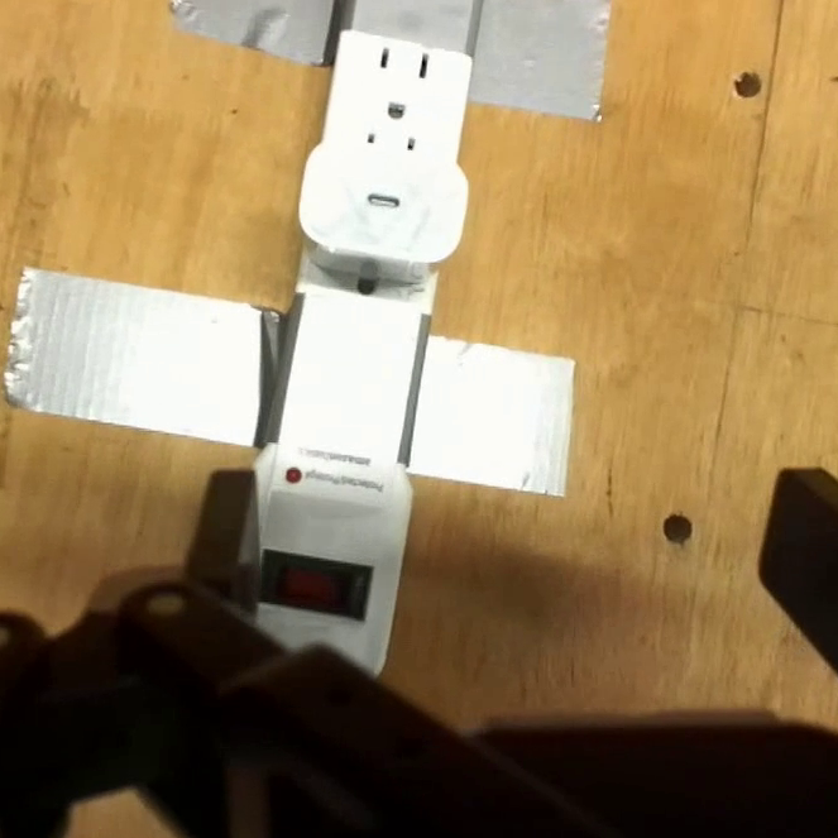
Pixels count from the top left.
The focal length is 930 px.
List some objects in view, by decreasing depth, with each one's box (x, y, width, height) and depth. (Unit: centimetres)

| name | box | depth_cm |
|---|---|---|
| silver duct tape strip | [4, 269, 570, 226] | 31.4 |
| silver duct tape strip | [265, 291, 163, 173] | 28.9 |
| white power strip | [300, 30, 173, 253] | 24.5 |

